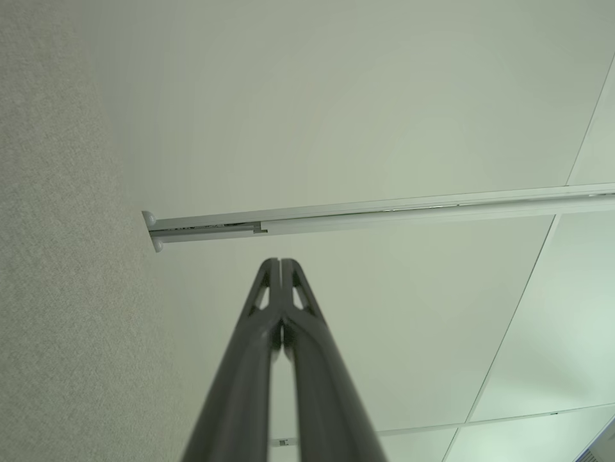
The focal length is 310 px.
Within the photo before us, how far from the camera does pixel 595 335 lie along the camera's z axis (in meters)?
1.182

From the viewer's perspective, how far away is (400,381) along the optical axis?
44.84 inches

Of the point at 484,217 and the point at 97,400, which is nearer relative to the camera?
the point at 97,400

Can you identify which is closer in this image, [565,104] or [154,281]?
[154,281]

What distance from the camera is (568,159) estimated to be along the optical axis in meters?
0.801

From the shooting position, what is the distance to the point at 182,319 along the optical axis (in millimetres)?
888

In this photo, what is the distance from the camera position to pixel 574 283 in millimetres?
1036

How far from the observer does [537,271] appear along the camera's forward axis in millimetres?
988

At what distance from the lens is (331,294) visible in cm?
91.1

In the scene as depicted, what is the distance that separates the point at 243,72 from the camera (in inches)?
24.58

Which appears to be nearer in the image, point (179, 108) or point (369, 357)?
point (179, 108)

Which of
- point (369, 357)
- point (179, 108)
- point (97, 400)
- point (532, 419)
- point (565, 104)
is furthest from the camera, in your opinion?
point (532, 419)

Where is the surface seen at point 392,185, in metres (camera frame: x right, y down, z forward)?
(0.203, -0.109, 0.777)

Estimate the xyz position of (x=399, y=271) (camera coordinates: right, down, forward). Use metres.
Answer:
(0.258, 0.115, 0.902)

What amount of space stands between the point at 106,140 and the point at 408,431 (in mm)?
1528

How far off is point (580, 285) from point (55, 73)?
1.393 m

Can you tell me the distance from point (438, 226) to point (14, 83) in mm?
856

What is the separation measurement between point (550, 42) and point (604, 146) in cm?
32.0

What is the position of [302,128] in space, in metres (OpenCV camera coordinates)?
(-0.011, -0.220, 0.688)

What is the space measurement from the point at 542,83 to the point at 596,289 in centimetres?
77.4

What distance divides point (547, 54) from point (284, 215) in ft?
2.153

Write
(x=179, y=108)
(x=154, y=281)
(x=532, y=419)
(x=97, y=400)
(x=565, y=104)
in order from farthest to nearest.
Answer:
(x=532, y=419)
(x=565, y=104)
(x=179, y=108)
(x=154, y=281)
(x=97, y=400)

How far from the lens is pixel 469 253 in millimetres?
905
